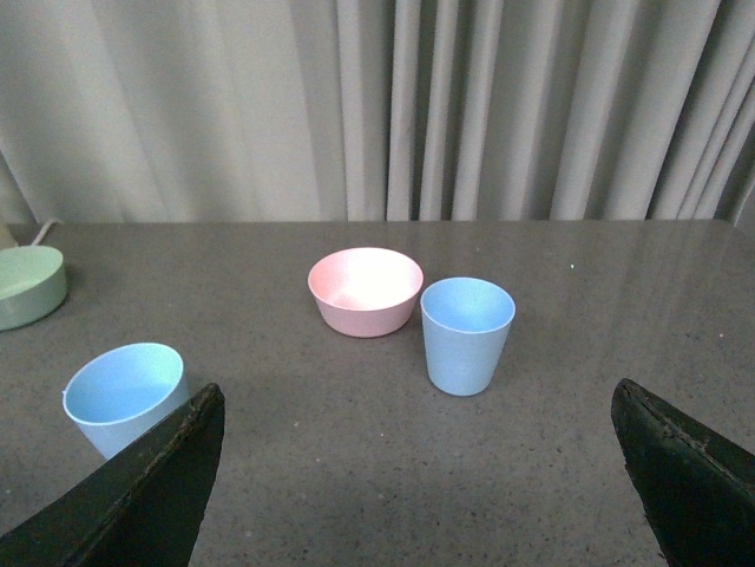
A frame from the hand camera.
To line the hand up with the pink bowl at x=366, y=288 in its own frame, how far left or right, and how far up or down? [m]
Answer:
Go 0.023 m to the left and 0.203 m down.
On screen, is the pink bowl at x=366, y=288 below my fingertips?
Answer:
No.
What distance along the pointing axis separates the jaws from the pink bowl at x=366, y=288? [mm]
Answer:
The pink bowl at x=366, y=288 is 397 mm ahead.
